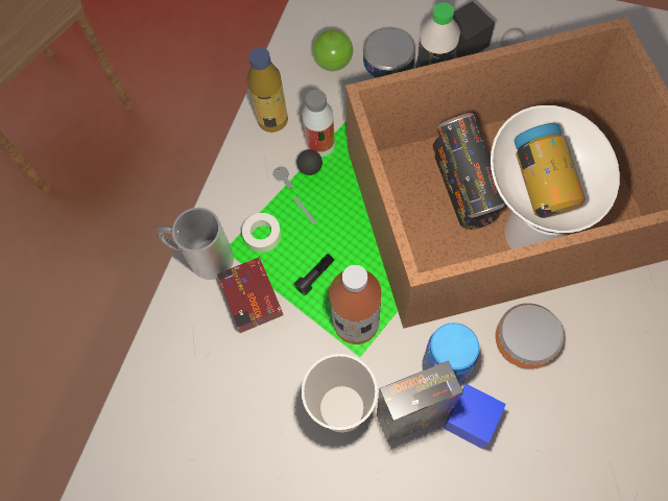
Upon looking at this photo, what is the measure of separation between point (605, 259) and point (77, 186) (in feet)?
5.539

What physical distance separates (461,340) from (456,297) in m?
0.072

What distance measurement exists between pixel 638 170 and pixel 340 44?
488 mm

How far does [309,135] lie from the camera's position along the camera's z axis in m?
1.024

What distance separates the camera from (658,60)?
112.1 centimetres

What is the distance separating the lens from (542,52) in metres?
0.945

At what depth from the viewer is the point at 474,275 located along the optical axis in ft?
2.697

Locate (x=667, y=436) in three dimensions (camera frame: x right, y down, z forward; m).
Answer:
(0.430, 0.240, 0.889)

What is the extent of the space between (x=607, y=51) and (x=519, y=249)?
14.70 inches

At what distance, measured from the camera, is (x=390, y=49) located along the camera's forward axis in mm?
1108

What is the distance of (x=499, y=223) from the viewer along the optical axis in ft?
3.322

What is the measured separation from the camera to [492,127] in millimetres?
1079

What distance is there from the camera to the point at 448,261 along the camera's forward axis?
0.992 meters

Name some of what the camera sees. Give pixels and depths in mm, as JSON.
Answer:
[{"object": "jar", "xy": [548, 170], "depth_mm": 857}, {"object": "bottle", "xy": [438, 37], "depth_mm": 1014}, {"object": "can", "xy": [388, 52], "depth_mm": 1105}, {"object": "box", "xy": [418, 401], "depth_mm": 745}]

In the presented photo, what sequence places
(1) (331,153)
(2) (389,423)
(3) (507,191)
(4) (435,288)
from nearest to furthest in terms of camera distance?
(2) (389,423), (4) (435,288), (3) (507,191), (1) (331,153)

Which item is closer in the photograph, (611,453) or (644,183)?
(611,453)

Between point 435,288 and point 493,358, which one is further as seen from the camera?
point 493,358

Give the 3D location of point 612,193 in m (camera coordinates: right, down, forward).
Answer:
(0.360, -0.074, 0.891)
